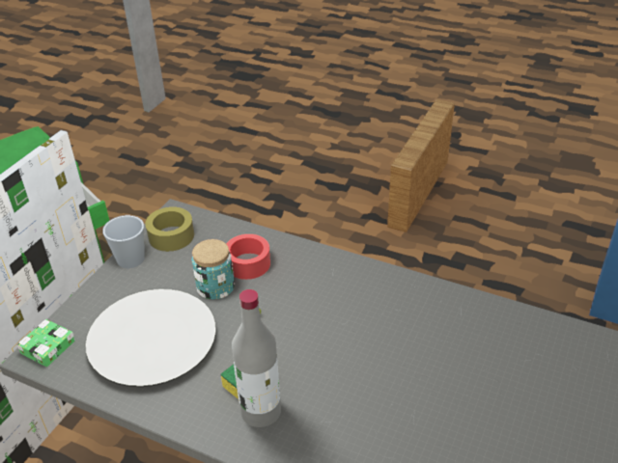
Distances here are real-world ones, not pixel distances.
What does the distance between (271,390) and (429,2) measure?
3860 mm

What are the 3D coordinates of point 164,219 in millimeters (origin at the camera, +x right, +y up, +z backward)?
(-350, 29, -1776)

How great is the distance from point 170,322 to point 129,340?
0.090 metres

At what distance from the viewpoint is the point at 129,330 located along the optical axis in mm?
1528

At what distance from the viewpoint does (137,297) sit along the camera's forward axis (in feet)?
5.187

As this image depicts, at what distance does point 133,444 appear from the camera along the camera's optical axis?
7.135 feet

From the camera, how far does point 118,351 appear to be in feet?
4.869

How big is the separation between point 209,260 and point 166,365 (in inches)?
9.07

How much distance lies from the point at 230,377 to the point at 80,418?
3.518ft

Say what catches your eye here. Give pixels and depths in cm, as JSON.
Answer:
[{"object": "box", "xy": [46, 342], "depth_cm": 147.4}, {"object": "bottle", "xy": [256, 366], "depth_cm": 123.1}]

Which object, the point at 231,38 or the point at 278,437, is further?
the point at 231,38

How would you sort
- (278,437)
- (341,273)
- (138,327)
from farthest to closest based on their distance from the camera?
1. (341,273)
2. (138,327)
3. (278,437)

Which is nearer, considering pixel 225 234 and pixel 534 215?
pixel 225 234

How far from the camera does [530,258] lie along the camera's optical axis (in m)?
2.766

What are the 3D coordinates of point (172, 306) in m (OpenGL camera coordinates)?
(-0.294, -0.161, -1.571)

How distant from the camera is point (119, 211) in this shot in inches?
119.85

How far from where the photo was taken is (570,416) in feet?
4.409

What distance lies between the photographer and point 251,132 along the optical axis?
349.5cm
